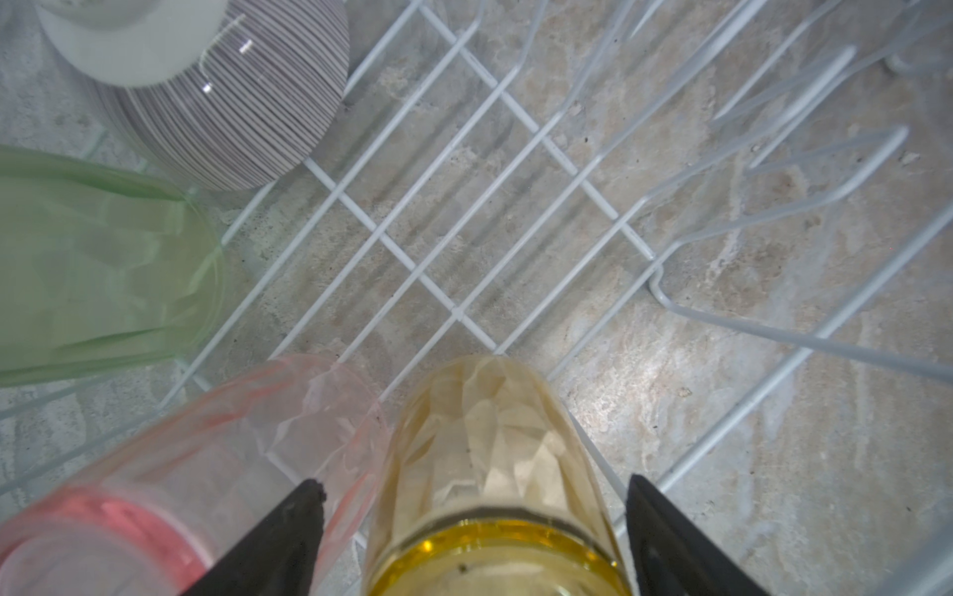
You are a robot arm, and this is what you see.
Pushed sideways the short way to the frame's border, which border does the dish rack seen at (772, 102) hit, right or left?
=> Right
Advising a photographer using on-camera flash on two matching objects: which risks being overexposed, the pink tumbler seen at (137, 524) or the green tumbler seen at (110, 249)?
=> The pink tumbler
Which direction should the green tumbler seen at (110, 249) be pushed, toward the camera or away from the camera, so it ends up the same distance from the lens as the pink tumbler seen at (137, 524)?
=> Toward the camera
